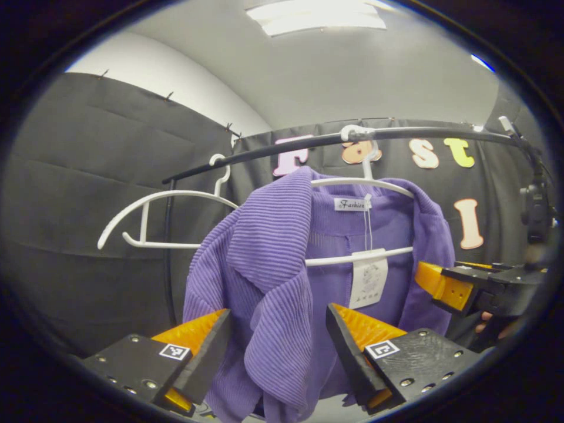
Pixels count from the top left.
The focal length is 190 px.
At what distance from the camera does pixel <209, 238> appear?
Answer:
16.3 centimeters.
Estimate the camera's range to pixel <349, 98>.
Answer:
Roughly 185.4 centimeters from the viewpoint.
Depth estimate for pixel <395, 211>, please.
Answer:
It's roughly 24.0 centimeters from the lens.
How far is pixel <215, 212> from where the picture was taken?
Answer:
Close to 117.6 centimeters.
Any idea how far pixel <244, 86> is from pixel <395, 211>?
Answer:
Somewhere around 252.3 centimeters.
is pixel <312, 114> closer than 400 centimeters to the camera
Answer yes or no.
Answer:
yes
